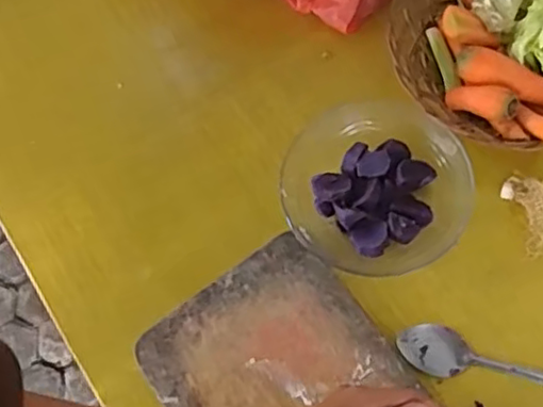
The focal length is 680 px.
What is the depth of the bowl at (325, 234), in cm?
59.7
